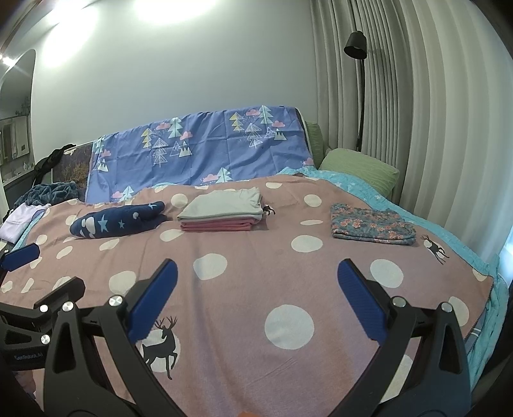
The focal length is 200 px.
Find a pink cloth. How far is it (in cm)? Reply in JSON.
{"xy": [243, 223], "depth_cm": 49.9}
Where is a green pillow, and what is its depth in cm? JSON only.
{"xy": [376, 173], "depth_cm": 80.0}
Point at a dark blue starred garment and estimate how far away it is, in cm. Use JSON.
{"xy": [123, 220], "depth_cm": 49.4}
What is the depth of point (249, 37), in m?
1.113
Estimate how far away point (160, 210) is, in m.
0.659
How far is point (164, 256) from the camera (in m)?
0.387
